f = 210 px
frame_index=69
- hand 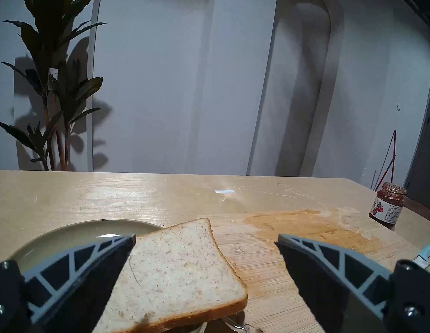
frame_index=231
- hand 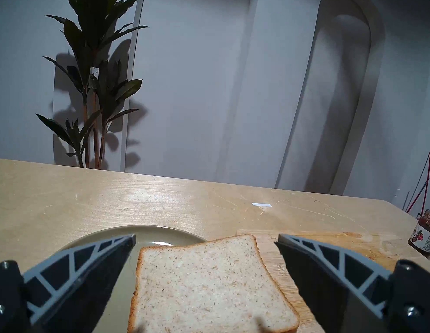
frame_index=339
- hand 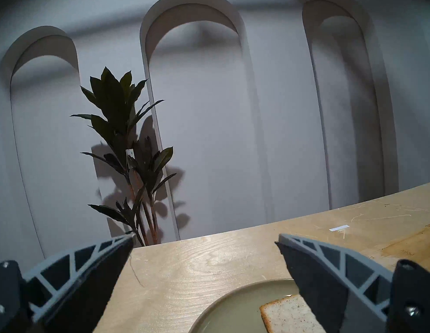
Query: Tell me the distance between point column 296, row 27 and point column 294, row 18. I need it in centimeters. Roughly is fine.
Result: 8 centimetres
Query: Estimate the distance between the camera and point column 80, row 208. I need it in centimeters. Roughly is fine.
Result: 168 centimetres
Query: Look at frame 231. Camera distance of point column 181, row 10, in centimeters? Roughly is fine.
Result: 148 centimetres
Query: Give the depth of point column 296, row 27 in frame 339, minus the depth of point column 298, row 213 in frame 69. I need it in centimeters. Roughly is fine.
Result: 123 centimetres
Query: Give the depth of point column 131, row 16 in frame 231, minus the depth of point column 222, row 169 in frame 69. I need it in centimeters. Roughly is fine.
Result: -57 centimetres
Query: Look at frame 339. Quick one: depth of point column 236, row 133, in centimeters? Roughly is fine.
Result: 179 centimetres
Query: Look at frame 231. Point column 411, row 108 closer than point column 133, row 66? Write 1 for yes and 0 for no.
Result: 0
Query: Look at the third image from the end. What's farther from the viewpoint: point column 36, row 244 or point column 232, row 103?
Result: Point column 232, row 103
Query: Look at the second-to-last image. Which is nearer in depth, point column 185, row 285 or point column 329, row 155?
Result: Point column 185, row 285
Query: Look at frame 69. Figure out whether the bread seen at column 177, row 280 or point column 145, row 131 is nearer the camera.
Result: The bread seen at column 177, row 280
